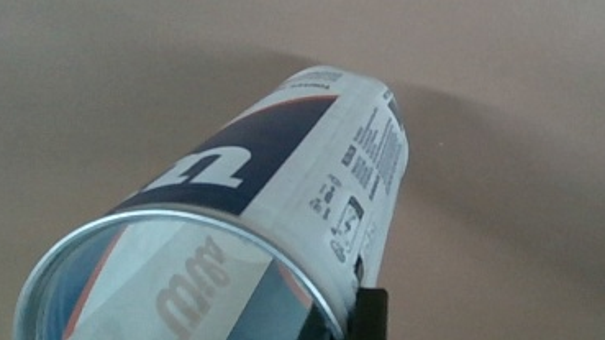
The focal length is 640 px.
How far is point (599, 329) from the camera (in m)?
0.420
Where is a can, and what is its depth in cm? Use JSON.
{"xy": [231, 263], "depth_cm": 20.4}
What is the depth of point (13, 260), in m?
0.450
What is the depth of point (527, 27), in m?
0.382
